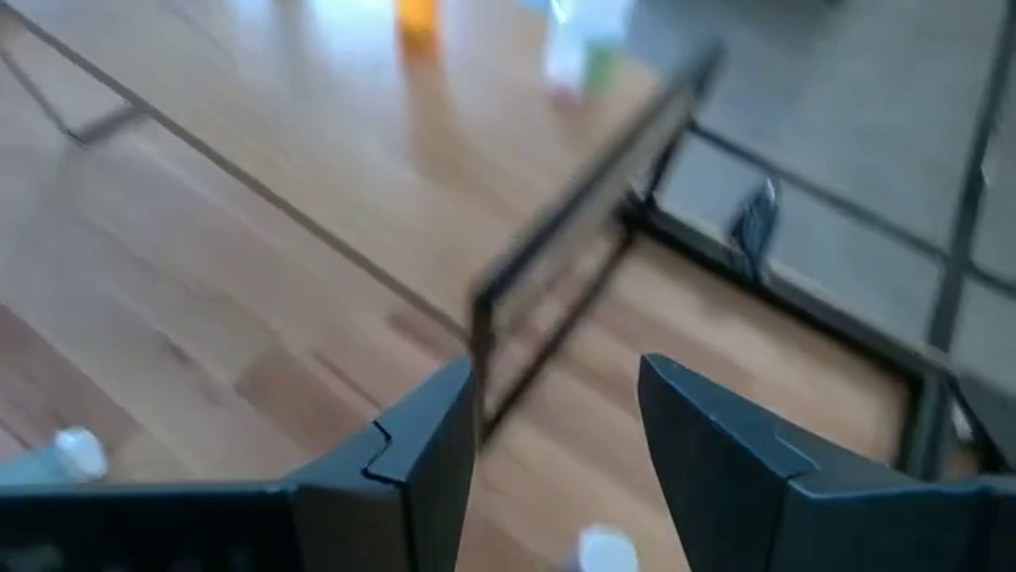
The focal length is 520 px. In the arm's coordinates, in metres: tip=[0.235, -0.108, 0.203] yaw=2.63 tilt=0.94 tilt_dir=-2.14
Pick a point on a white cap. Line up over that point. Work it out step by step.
White cap: pixel (80, 447)
Where the gripper would land: (508, 529)
Offset right in the image ≈ -0.229 m
Offset up in the image ≈ 0.033 m
Image right, in the arm's axes = (cos(yaw), sin(yaw)) = (cos(2.63), sin(2.63)) = (-0.872, 0.490)
Image up, in the arm's axes = (-sin(yaw), cos(yaw)) = (-0.490, -0.872)
Move = offset right × image right + offset up × image up = -0.229 × (-0.872, 0.490) + 0.033 × (-0.490, -0.872) = (0.184, -0.141) m
Goal = tip + move = (0.235, -0.108) + (0.184, -0.141) = (0.419, -0.249) m
Length of the move = √(0.184² + (-0.141)²) = 0.232 m
Lined up to begin with (within 0.02 m)? 0.232 ≥ 0.02, so no
